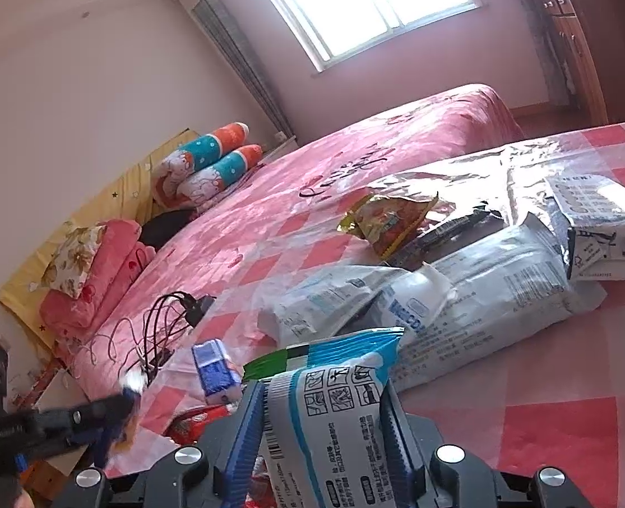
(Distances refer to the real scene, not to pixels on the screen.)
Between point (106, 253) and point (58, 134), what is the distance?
1.181 m

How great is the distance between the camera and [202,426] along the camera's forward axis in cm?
15.6

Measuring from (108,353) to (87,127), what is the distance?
1.924m

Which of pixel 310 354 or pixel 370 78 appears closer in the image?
pixel 310 354

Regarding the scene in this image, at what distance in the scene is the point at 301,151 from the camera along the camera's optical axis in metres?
1.981

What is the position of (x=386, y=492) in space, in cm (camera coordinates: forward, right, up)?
(8.4, 2.2, -7.1)

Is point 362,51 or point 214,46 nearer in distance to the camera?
point 362,51

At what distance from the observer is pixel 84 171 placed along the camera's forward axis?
6.534 ft

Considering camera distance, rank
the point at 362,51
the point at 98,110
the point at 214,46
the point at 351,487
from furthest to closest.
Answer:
1. the point at 214,46
2. the point at 362,51
3. the point at 98,110
4. the point at 351,487

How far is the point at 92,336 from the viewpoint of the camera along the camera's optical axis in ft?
4.463

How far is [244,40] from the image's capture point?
8.826 ft

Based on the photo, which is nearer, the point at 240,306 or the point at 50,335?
the point at 240,306

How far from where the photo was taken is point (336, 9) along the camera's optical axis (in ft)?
7.573

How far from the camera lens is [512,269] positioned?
0.172 meters

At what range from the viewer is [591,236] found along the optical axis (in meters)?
0.130

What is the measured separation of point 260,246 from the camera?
21.23 inches

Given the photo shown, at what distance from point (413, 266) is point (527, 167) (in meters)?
0.180

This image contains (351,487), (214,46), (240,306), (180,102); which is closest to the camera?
(351,487)

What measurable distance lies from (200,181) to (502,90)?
215.4 centimetres

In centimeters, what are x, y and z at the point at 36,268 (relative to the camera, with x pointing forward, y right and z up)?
(163.6, -170.6, -1.7)

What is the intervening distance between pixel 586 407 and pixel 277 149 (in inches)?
110.63

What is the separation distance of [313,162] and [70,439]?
1400mm

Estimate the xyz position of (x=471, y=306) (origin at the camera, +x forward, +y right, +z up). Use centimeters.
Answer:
(17.1, 8.6, -2.7)
